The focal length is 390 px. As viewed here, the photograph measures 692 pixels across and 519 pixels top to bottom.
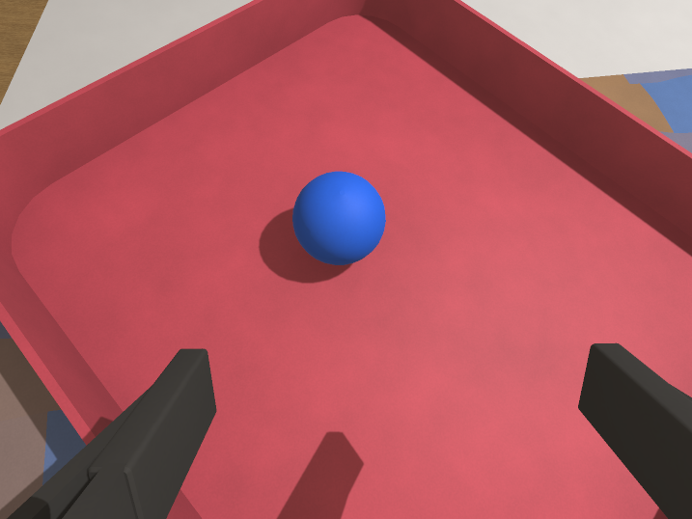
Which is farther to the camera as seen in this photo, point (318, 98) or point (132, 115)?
point (318, 98)

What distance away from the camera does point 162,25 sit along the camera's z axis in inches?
10.13

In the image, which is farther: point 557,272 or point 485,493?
point 557,272

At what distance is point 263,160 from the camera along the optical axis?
0.707 feet

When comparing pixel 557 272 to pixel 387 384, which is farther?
pixel 557 272

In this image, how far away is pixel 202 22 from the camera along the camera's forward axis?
10.29 inches

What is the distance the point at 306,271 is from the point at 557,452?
0.136 meters

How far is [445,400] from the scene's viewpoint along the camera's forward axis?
17.1 centimetres

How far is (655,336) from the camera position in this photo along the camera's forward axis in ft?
0.627

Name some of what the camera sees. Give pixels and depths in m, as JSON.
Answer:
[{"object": "tray", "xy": [389, 337], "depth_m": 0.181}, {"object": "ball", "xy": [339, 218], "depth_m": 0.158}]

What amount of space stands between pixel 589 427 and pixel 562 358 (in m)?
0.030

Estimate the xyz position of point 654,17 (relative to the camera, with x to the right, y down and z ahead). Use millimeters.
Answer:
(239, -187, 301)

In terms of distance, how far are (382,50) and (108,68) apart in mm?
173

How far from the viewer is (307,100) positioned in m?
0.235

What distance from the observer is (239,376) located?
169 millimetres

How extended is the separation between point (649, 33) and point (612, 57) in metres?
0.047

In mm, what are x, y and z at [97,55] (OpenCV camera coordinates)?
(-155, -127, 243)

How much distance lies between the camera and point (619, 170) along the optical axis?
0.222 m
